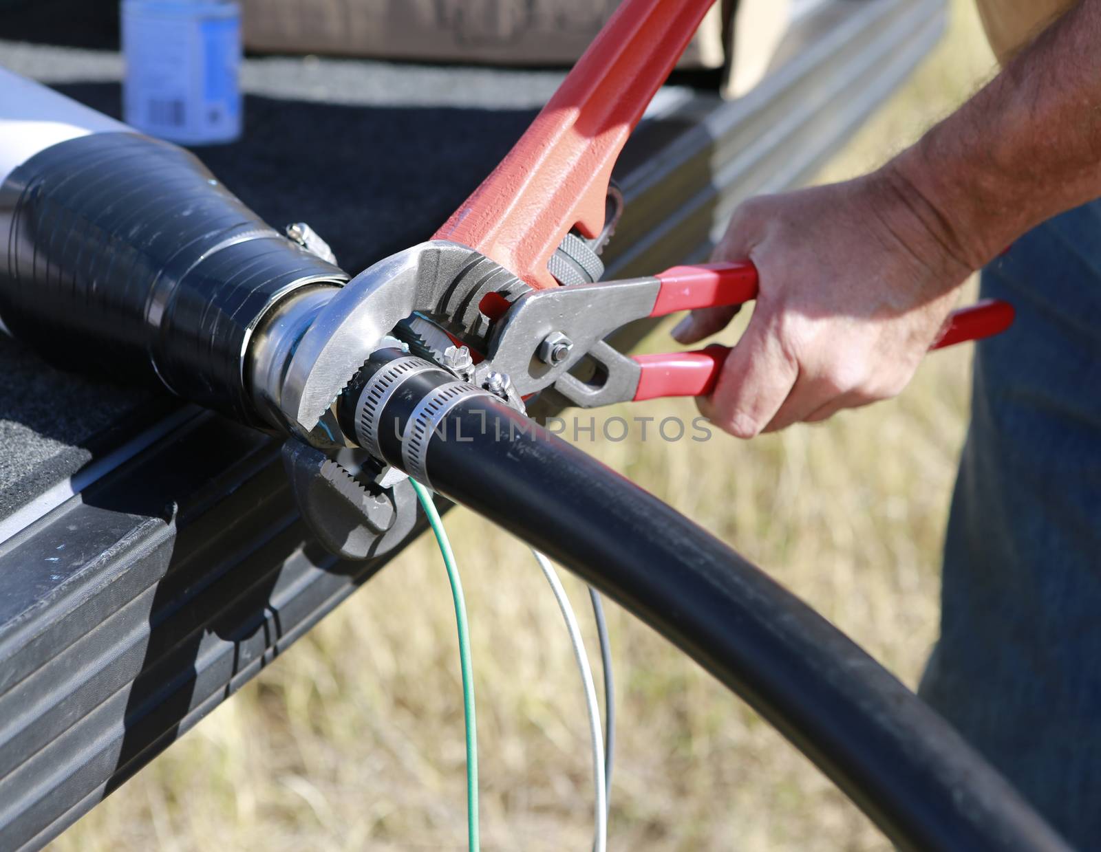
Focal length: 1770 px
I'm wondering how far the metal wrench jaw at pixel (361, 326) is from the red-handled pliers at pixel (647, 377). Use a full sentence.
=> As the crow flies, the red-handled pliers at pixel (647, 377) to the metal wrench jaw at pixel (361, 326) is 17.3 cm.
Can you tell how far point (1093, 678) is from the camera? Tell me briefly.
=> Point (1093, 678) lies at roughly 108.4 cm from the camera.
please estimate depth for the red tool handle at pixel (713, 355)
Use a full sentence.
=> From where the picture was taken, the red tool handle at pixel (713, 355) is about 82.7 cm away.
From this vantage point, how far off is the red-handled pliers at pixel (647, 377)? Use a full sentence.
=> The red-handled pliers at pixel (647, 377) are at a depth of 79.7 cm.
Tell me the distance from the camera to the metal wrench jaw at pixel (361, 326). Use a full sentence.
=> The estimated depth of the metal wrench jaw at pixel (361, 326) from the camera is 66.8 cm.
Looking at this photo, what's the depth of point (835, 266)? Tell me briefly.
=> The camera sees point (835, 266) at a depth of 81.1 cm.
